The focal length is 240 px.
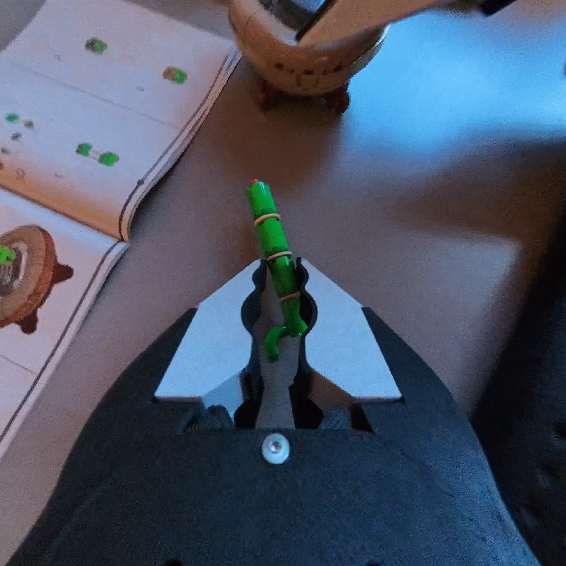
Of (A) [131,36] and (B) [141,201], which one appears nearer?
(B) [141,201]

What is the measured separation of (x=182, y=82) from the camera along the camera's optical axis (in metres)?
0.194

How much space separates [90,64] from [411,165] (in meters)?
0.272

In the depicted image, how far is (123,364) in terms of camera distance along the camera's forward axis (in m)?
0.155

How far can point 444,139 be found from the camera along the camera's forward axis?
0.188 metres

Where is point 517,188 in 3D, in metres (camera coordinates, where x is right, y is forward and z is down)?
(0.179, 0.181, -0.072)

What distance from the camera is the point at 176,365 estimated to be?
0.072 m

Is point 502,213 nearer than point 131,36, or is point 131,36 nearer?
point 502,213

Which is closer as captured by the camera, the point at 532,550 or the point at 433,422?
the point at 433,422

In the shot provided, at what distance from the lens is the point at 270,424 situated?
14.9 cm

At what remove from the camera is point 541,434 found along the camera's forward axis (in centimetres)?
13.0

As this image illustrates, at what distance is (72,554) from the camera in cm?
3.8

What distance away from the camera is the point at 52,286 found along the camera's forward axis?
160 millimetres

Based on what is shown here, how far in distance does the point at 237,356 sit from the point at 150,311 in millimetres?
115

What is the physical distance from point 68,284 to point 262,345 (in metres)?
0.137

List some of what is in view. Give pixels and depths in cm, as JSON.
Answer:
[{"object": "green lego bamboo stalk", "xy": [271, 226], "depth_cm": 14.7}, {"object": "open instruction booklet", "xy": [92, 128], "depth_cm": 17.6}, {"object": "pot", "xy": [306, 70], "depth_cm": 14.3}]

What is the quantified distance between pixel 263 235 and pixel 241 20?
0.128m

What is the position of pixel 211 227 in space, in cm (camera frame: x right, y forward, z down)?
(-5.2, 17.3, -4.1)
